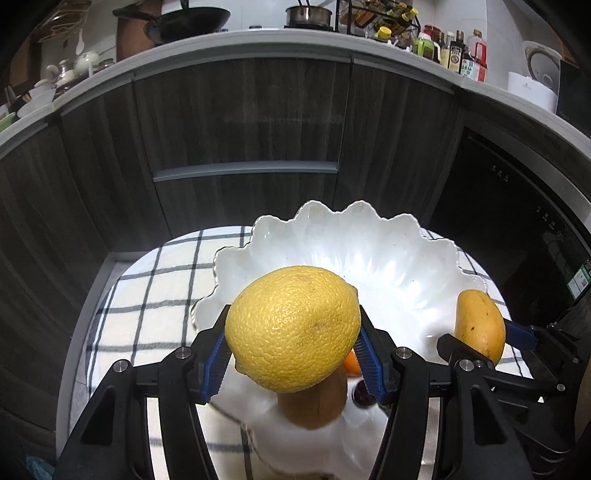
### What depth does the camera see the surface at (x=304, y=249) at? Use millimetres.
I'd say 264mm.

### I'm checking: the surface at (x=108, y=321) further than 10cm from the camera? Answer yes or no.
Yes.

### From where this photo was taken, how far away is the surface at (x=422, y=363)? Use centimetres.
The depth is 6.4cm.

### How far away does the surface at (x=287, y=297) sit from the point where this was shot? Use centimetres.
8.0cm, roughly.

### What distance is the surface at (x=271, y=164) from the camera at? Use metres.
It's about 0.634m away.

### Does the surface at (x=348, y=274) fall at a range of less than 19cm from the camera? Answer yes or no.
No.

